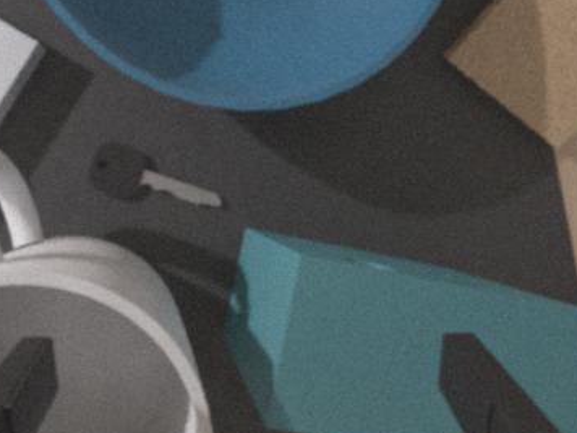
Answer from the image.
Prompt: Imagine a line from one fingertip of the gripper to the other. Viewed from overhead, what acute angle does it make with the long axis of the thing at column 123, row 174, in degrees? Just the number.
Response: 19

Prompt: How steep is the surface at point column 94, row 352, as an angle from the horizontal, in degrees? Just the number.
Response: 0

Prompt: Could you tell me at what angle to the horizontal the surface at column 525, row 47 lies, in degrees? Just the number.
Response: 30

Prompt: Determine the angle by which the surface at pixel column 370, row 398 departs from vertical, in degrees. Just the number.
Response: 90

